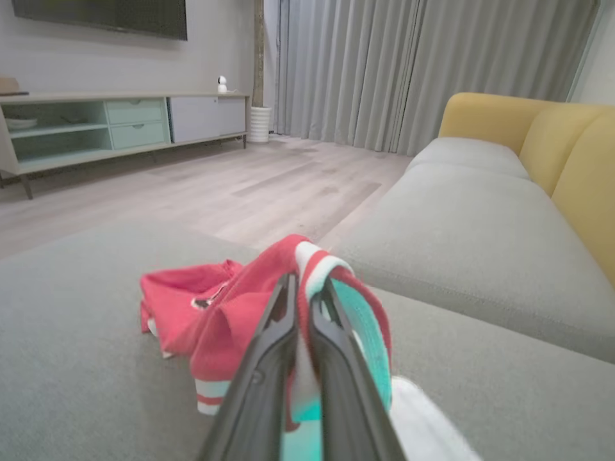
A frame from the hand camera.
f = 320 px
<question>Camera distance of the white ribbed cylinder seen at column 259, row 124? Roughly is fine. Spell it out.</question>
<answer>Eleven feet.</answer>
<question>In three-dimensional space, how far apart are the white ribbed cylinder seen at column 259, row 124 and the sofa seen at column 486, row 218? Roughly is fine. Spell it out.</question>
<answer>Ten feet.</answer>
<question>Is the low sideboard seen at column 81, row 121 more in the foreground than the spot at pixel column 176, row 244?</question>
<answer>No.</answer>
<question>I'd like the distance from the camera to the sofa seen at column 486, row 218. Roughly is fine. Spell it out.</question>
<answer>Three feet.</answer>
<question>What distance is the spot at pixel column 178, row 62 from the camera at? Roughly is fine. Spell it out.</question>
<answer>Nine feet.</answer>
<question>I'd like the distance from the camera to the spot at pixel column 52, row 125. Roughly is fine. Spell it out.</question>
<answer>Six feet.</answer>
